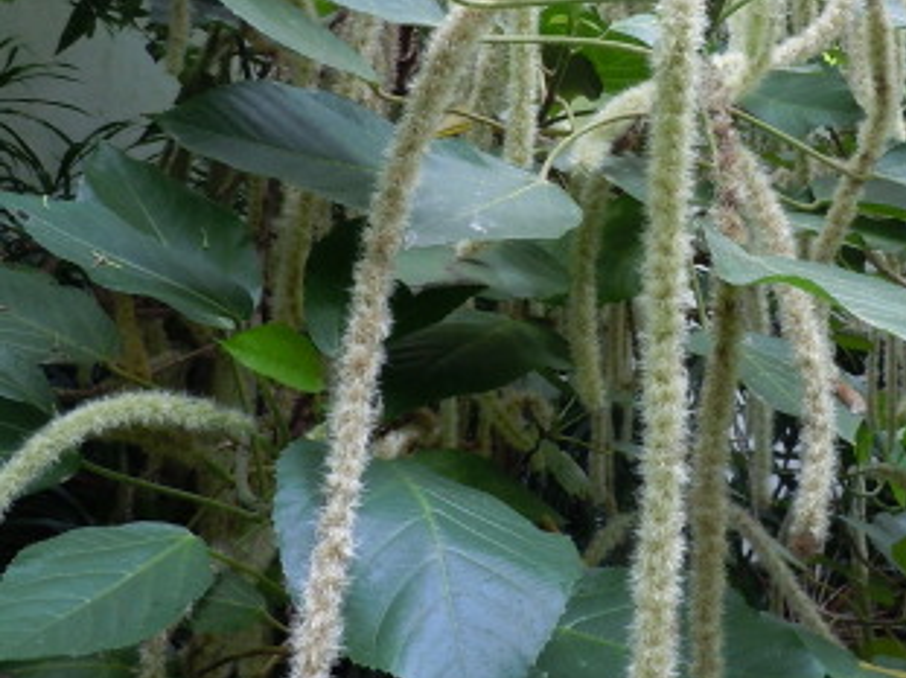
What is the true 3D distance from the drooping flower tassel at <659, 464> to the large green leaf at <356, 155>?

My estimate is 31.1 cm.

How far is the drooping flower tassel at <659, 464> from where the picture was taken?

It's 71.8 cm away.

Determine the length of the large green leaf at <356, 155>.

I'd put the large green leaf at <356, 155> at 19.9 cm.

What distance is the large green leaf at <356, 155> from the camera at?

About 96.1 cm.

